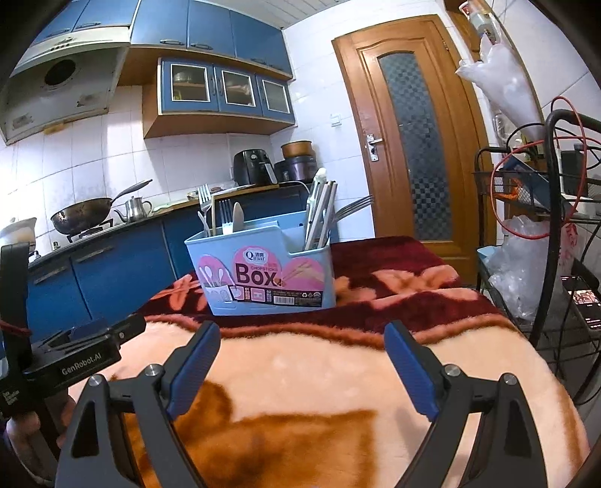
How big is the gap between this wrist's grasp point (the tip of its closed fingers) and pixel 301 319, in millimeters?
141

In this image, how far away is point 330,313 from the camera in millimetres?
267

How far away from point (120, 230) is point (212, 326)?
2.476 feet

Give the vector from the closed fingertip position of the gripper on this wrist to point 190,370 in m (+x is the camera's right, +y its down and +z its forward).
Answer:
(-0.046, 0.008, -0.052)

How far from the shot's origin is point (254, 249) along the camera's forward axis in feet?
0.869

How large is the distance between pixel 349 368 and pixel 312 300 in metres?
0.119

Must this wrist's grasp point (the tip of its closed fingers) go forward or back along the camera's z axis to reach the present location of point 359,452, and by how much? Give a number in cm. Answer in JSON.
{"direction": "back", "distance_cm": 3.3}

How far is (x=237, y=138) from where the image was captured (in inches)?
60.22

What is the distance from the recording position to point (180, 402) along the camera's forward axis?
63 mm

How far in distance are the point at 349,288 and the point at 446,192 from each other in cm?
123.4

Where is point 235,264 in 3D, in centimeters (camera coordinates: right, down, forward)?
(-8.1, 0.5, 27.7)

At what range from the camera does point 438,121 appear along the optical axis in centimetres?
100.8

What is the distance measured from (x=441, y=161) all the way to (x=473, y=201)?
1.010 feet

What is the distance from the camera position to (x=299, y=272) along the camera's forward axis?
0.268 meters

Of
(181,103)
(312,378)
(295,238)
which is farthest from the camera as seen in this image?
(181,103)

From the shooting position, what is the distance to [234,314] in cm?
30.9

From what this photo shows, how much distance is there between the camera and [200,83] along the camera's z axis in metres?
0.931

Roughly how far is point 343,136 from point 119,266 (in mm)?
1530

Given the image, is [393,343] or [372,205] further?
[372,205]

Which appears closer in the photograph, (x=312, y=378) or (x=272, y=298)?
(x=312, y=378)

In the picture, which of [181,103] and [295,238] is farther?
[181,103]

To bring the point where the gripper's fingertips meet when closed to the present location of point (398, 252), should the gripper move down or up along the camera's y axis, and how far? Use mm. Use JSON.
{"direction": "up", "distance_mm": 51}

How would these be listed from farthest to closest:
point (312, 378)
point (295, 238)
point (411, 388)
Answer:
1. point (295, 238)
2. point (312, 378)
3. point (411, 388)

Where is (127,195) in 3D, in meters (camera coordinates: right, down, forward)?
(-0.940, -0.351, 0.952)

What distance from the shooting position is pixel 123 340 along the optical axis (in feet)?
0.455

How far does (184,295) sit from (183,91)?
1156 millimetres

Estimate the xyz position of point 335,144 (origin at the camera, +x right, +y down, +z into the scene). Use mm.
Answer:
(248, -836, 1503)
